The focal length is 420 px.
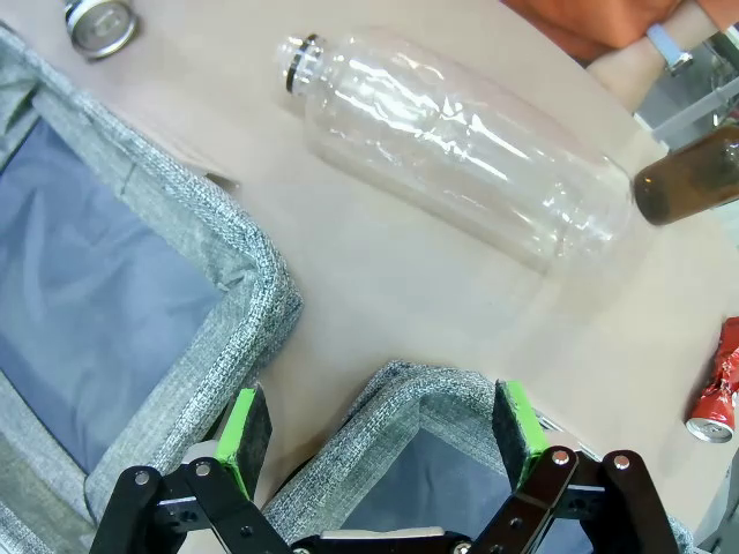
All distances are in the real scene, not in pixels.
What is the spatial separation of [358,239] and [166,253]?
12.3 cm

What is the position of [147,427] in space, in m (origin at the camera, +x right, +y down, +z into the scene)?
(-0.096, 0.061, 0.155)

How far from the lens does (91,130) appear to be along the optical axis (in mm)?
214

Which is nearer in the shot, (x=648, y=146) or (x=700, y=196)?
(x=700, y=196)

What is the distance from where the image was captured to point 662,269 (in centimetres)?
30.1

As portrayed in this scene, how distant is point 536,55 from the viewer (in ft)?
1.021

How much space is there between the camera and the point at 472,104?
20.0cm

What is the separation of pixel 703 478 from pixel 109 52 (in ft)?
2.178

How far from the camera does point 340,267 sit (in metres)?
0.261

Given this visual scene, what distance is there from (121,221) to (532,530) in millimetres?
273

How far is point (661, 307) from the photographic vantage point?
0.971ft

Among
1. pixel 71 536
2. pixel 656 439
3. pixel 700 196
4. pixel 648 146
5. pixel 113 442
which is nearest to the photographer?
pixel 71 536

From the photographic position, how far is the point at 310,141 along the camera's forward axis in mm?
269

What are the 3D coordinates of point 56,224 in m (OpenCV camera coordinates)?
(-0.217, -0.042, 0.229)

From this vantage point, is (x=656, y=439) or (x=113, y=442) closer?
(x=113, y=442)

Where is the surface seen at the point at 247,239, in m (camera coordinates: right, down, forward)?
(-0.048, -0.018, 0.158)

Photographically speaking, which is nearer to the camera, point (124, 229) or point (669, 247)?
point (124, 229)

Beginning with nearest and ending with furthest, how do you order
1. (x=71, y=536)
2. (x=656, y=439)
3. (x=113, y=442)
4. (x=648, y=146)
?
1. (x=71, y=536)
2. (x=113, y=442)
3. (x=656, y=439)
4. (x=648, y=146)

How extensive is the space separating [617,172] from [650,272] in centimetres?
13.3

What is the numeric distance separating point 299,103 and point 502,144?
0.147 meters

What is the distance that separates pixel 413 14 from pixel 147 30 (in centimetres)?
22.3

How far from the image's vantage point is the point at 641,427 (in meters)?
0.280

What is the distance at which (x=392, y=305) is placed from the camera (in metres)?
0.262
